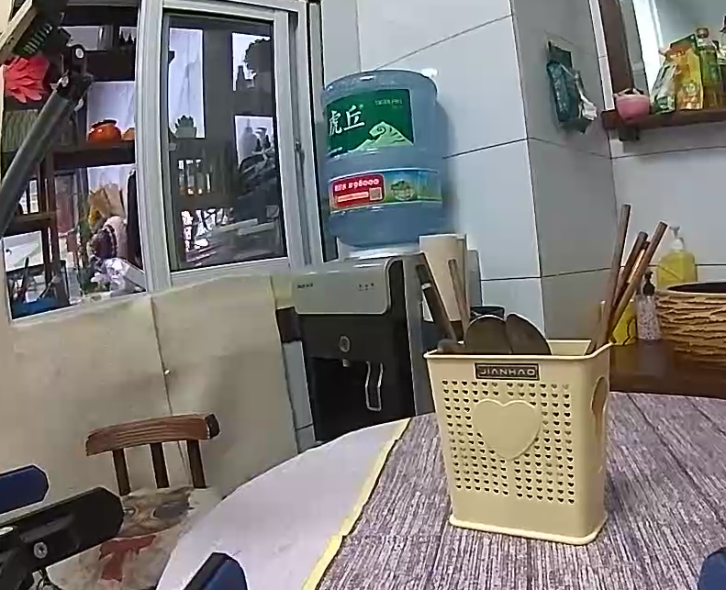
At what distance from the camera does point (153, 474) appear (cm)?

100.6 cm

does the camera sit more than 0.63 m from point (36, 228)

yes

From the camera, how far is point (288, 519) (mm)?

519 mm

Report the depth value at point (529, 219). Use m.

1.144 m

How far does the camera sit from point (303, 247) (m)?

1.394 m

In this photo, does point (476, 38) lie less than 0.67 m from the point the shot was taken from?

no

